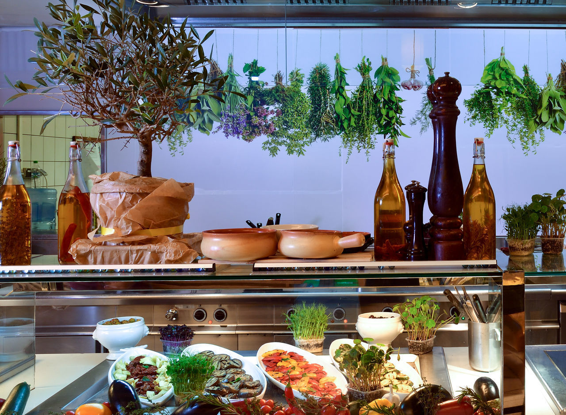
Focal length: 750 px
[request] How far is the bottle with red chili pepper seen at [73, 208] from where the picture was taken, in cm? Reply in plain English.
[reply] Seen from the camera, the bottle with red chili pepper seen at [73, 208] lies at a depth of 208.9 centimetres.
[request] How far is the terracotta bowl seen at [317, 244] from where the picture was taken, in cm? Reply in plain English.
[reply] Seen from the camera, the terracotta bowl seen at [317, 244] lies at a depth of 196.1 centimetres.
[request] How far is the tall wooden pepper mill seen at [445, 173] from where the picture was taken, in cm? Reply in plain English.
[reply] Seen from the camera, the tall wooden pepper mill seen at [445, 173] lies at a depth of 196.8 centimetres.
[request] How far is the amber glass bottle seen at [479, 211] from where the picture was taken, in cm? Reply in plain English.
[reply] Seen from the camera, the amber glass bottle seen at [479, 211] lies at a depth of 197.1 centimetres.
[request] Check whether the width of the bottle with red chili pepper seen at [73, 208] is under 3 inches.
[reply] no
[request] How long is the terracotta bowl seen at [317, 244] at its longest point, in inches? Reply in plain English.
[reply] The real-world length of the terracotta bowl seen at [317, 244] comes to approximately 8.9 inches.
